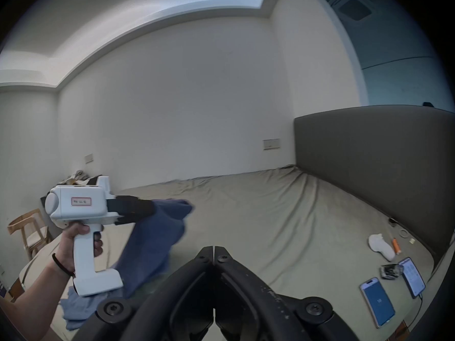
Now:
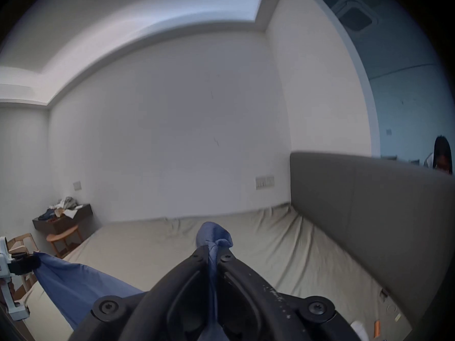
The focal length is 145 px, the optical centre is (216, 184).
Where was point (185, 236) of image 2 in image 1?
[200, 189]
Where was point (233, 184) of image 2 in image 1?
[243, 145]
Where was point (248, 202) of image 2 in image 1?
[256, 163]
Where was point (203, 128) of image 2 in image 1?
[215, 95]
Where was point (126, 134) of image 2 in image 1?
[141, 103]
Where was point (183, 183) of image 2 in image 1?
[196, 145]
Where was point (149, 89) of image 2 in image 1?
[163, 63]
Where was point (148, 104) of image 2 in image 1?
[163, 76]
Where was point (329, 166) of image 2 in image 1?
[327, 121]
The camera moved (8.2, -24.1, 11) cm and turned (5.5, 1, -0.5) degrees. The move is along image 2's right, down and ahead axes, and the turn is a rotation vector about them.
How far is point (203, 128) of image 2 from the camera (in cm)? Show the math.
In image 1: (215, 95)
Lens distortion: too large to triangulate
Estimated depth ~ 117.8 cm
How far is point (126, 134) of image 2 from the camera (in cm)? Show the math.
In image 1: (141, 103)
Lens distortion: too large to triangulate
Estimated depth ~ 118.1 cm
